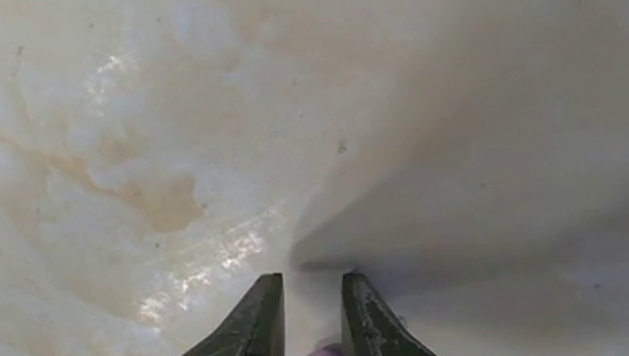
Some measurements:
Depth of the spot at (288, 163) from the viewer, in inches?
5.5
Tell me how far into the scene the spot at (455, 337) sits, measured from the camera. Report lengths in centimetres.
14.8
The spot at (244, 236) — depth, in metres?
0.154
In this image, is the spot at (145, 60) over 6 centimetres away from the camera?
yes
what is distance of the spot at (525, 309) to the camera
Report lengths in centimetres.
13.8
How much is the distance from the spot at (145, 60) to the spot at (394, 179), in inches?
2.1
